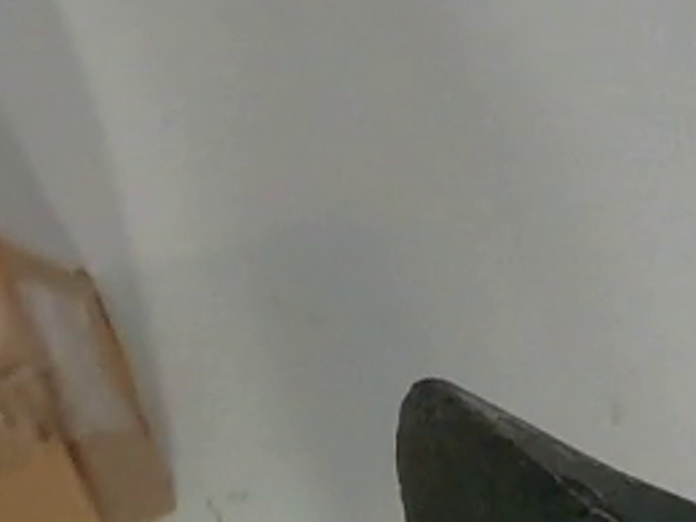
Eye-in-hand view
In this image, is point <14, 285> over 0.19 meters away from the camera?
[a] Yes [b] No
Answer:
[a]
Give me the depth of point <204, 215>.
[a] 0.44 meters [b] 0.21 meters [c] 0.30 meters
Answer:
[a]
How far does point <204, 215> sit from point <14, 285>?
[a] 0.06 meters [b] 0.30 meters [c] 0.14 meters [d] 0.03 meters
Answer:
[c]
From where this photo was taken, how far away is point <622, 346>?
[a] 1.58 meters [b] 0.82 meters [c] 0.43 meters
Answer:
[c]
